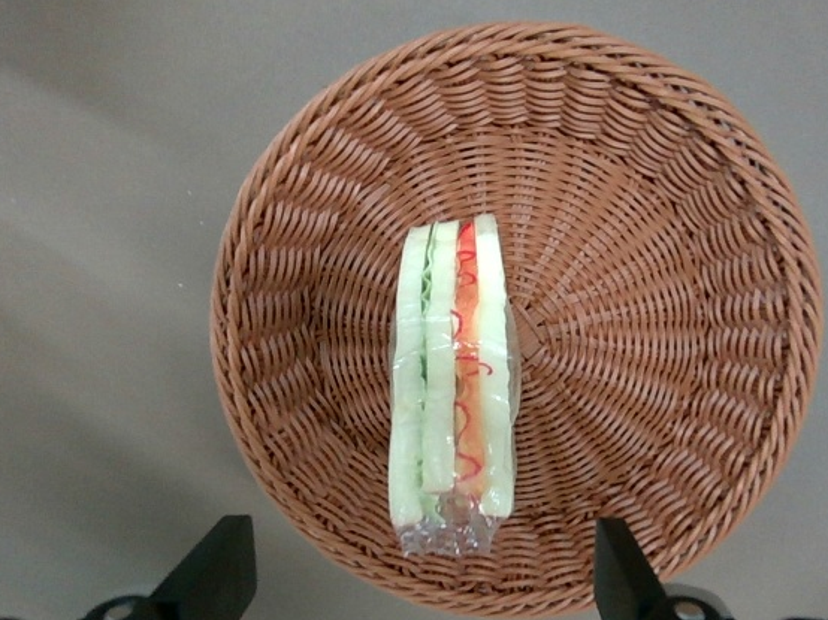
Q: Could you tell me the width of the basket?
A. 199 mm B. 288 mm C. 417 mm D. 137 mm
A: B. 288 mm
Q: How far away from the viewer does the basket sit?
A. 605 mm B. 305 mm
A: B. 305 mm
